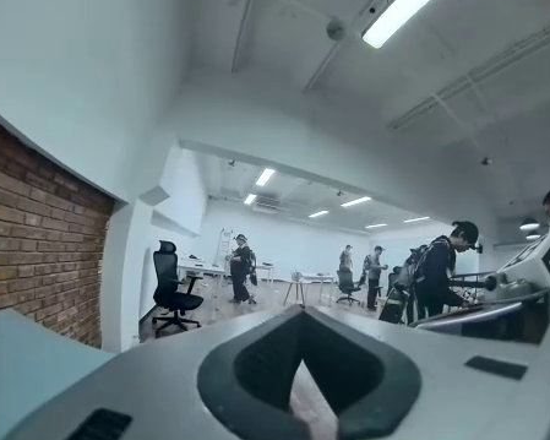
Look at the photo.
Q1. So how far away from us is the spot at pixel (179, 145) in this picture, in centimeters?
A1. roughly 171.1 cm

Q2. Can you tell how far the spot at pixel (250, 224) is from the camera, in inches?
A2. roughly 209.3 in

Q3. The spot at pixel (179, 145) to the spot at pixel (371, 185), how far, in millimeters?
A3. roughly 2353 mm

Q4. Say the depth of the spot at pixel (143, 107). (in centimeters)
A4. roughly 115.0 cm

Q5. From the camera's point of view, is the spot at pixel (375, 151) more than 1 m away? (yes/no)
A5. yes

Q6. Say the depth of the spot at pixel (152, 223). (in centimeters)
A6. roughly 231.6 cm

